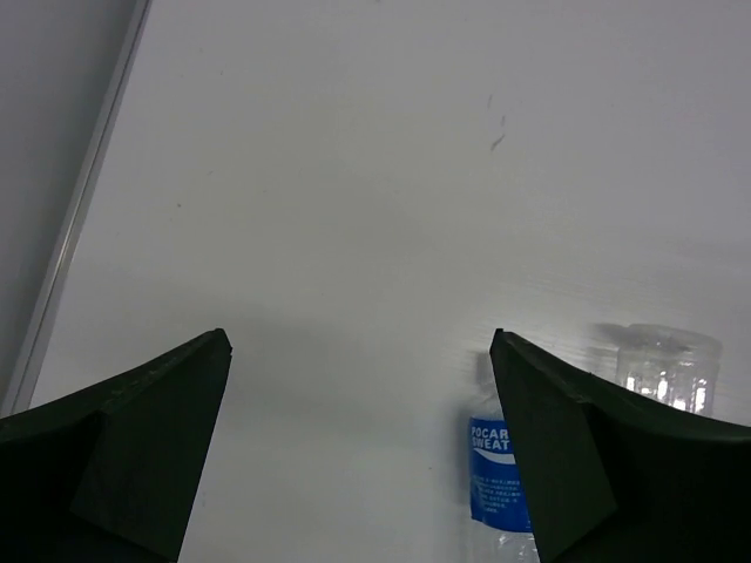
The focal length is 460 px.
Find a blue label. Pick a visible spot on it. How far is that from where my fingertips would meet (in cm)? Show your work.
Where the fingertips would meet: pixel (359, 339), depth ~ 14.9 cm
Blue label: pixel (499, 503), depth ~ 29.6 cm
Forward = object depth - fingertip depth = 29.6 - 14.9 = 14.7 cm
Right of the fingertips ~ 8.4 cm
Down from the fingertips ~ 12.5 cm
Total distance = sqrt(forward**2 + right**2 + down**2) = sqrt(14.7**2 + 8.4**2 + 12.5**2) = 21.0 cm
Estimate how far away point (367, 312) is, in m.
0.380
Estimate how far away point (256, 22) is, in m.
0.431
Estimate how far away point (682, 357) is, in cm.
35.6
